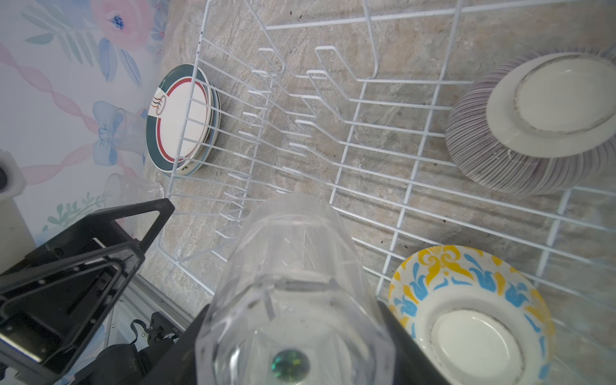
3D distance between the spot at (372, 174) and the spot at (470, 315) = 16.1 centimeters
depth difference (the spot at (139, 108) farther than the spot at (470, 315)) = 42.8 centimeters
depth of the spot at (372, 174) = 27.6 centimeters
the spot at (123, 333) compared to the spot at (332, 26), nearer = The spot at (332, 26)
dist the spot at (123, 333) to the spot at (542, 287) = 79.5 centimeters
